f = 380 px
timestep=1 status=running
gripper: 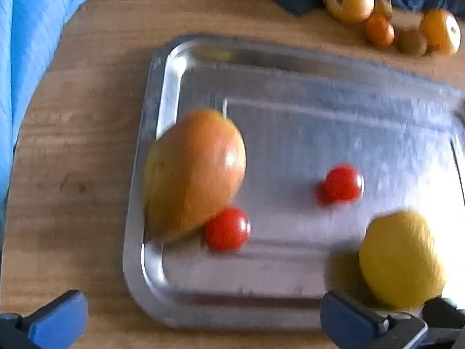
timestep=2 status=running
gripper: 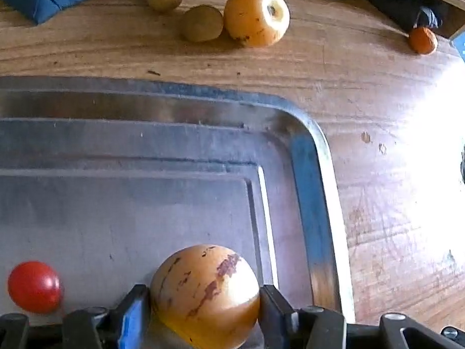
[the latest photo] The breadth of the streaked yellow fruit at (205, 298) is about 44 millimetres.
